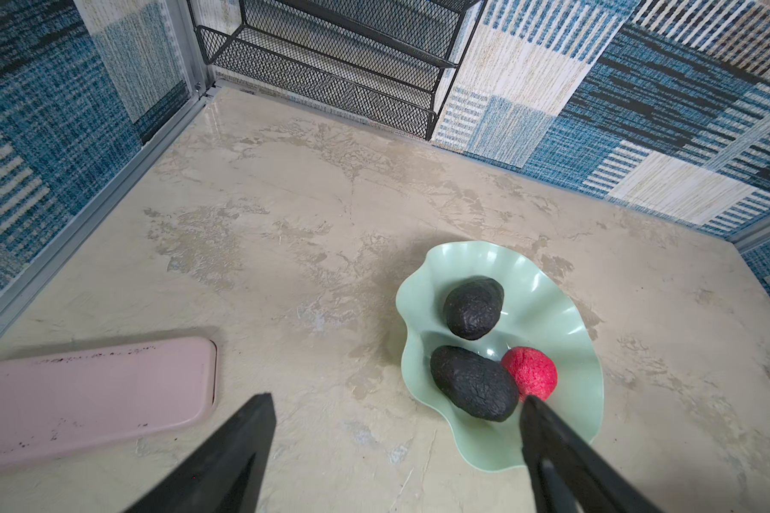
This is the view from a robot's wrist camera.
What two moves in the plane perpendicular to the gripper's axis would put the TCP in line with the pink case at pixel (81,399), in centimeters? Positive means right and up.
[-23.3, -10.4]
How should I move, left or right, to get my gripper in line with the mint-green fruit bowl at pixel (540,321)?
right
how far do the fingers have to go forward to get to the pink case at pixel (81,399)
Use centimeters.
8.6
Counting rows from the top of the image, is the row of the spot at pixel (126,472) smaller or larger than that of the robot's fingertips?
larger
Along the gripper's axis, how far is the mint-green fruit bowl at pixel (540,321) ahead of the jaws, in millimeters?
217
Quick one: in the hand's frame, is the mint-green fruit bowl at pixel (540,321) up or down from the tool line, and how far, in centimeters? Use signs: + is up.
-14.9
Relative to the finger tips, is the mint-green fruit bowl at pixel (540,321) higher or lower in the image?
higher
